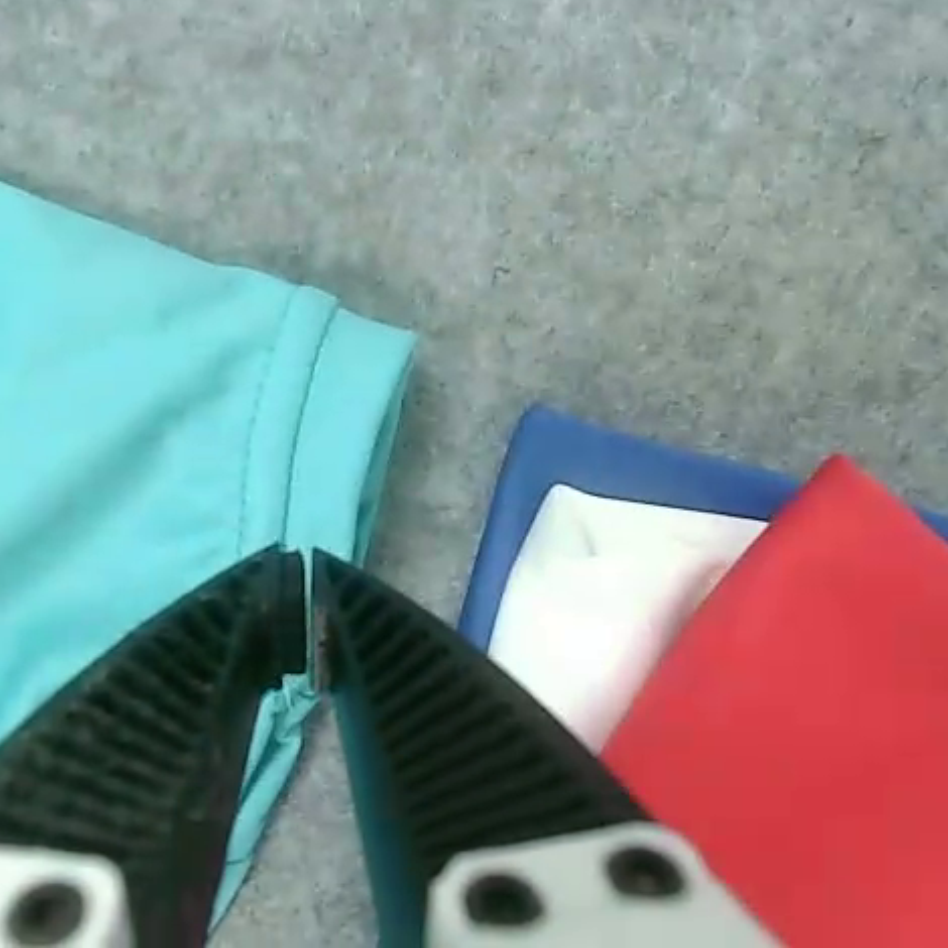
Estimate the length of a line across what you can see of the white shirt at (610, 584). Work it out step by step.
Physical size ≈ 3.2 cm
Endpoints: (531, 526), (675, 633)
Apparent size = √((675 - 531)² + (633 - 526)²) = 179 px
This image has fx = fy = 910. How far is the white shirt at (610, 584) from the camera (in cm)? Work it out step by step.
Depth = focal length × physical size / apparent size = 910 × 3.2 / 179 = 16.3 cm
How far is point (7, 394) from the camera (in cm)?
16.5
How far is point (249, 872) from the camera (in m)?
0.20
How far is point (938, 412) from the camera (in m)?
0.19
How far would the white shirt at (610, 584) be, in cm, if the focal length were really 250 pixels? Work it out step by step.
Depth = focal length × physical size / apparent size = 250 × 3.2 / 179 = 4.5 cm
